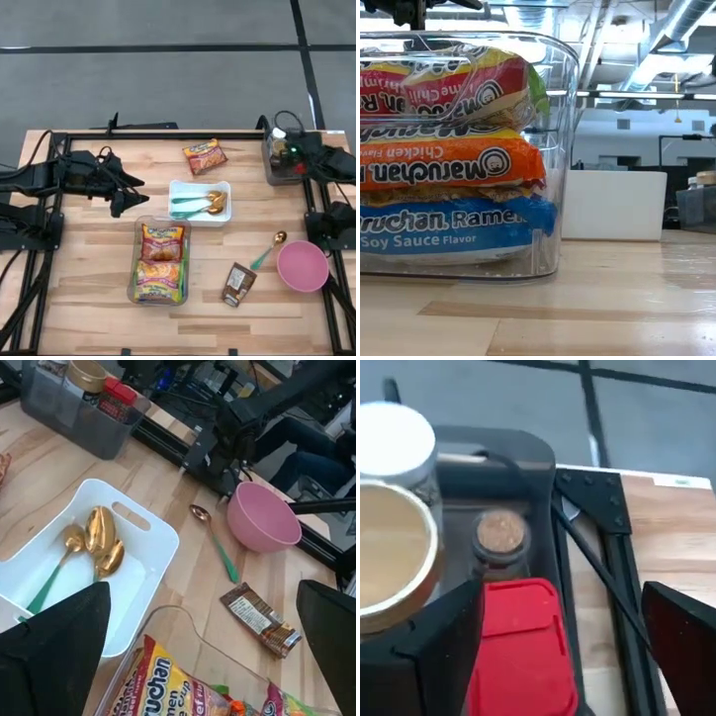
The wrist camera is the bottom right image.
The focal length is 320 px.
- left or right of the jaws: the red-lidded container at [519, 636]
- Left.
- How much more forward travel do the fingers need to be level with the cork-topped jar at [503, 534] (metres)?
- 0.093 m.
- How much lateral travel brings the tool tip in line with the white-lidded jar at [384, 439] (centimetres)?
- 8.2 cm left.
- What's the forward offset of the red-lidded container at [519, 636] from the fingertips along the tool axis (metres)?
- 0.031 m.
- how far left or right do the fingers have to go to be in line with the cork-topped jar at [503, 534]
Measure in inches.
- 1.2 in left.
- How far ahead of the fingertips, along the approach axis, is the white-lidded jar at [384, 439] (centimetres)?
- 6.3 cm.
